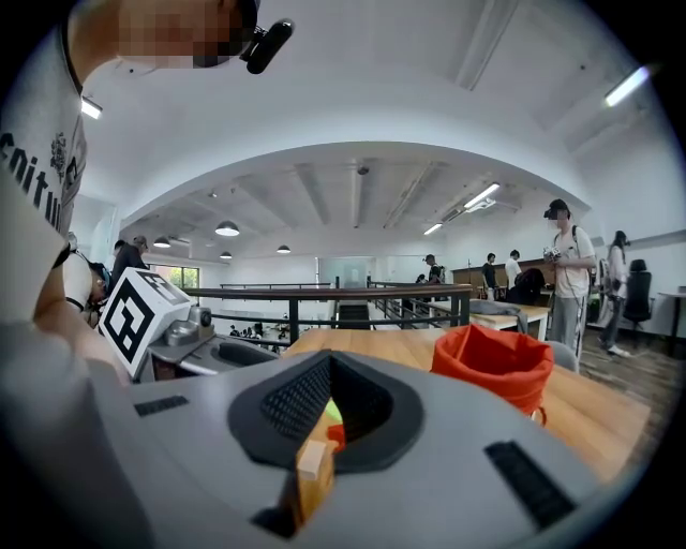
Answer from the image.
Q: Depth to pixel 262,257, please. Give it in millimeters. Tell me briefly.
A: Pixel 262,257 sits about 6072 millimeters away.
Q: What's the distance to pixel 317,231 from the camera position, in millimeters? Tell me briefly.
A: Looks like 6223 millimeters.
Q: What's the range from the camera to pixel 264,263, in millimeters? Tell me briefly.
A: The depth is 6056 millimeters.
